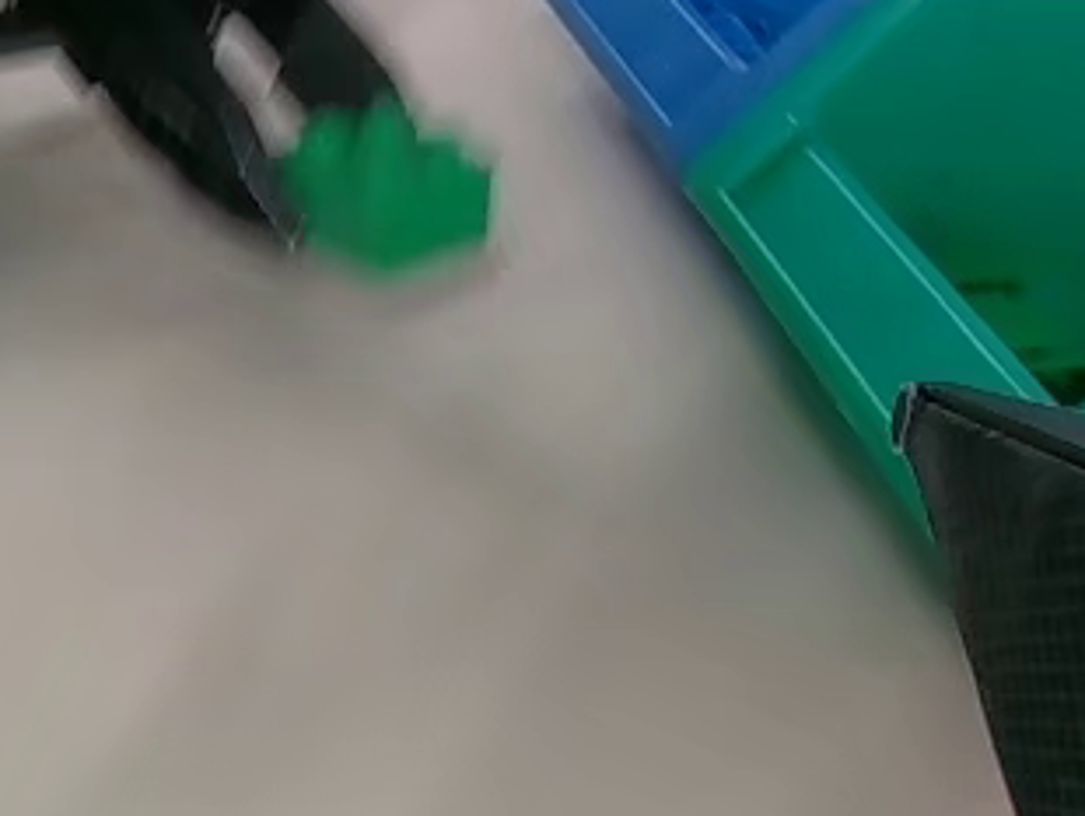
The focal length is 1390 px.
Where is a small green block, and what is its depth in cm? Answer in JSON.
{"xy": [393, 194], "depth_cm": 26.8}
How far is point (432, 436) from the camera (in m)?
0.266
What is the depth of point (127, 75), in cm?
28.9
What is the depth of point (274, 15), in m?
0.320
